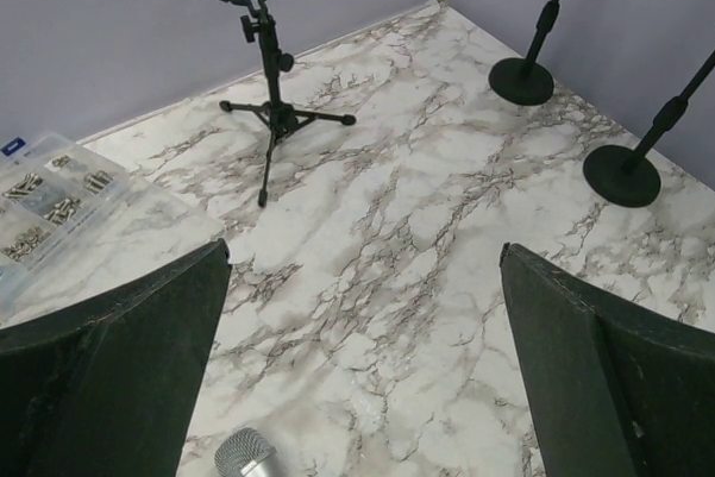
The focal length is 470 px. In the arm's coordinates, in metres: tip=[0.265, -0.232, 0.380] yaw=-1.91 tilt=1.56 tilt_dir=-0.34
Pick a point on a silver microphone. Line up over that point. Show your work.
Silver microphone: pixel (244, 453)
Where the gripper would land: (337, 465)
Error right in the picture ≈ -0.079 m
Error up in the picture ≈ 0.000 m
Picture right, in the arm's axes = (cos(yaw), sin(yaw)) = (cos(-1.91), sin(-1.91)) = (-0.333, -0.943)
Picture up, in the arm's axes = (-sin(yaw), cos(yaw)) = (0.943, -0.333)
Move = error right × picture right + error up × picture up = -0.079 × (-0.333, -0.943) + 0.000 × (0.943, -0.333) = (0.026, 0.074) m
Goal = tip + move = (0.265, -0.232) + (0.026, 0.074) = (0.291, -0.158) m
Distance to move = √(0.026² + 0.074²) = 0.078 m
Lined up before moving (within 0.02 m)? 0.078 ≥ 0.02, so no
